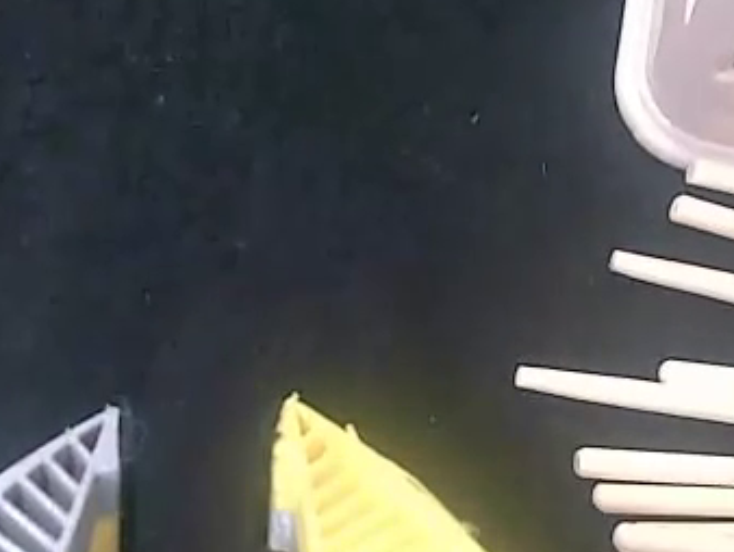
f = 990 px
(1) Can you tell how far pixel [342, 324] is from the camera?
Solution: 19.7 cm.
(2) Depth to pixel [402, 392], please.
Solution: 19.4 cm.
(3) How much further from the camera does pixel [622, 177] appear to be than pixel [11, 418]?
Solution: 3.3 cm.
(4) Find the distance between pixel [706, 355] and the camera.
Solution: 20.6 cm.
(5) Measure how far pixel [561, 53] and pixel [11, 418] are from each other.
Solution: 13.9 cm.
(6) What's the camera's distance to pixel [561, 53]?
Solution: 22.4 cm.
(7) Range to pixel [337, 161]?
Solution: 20.8 cm.
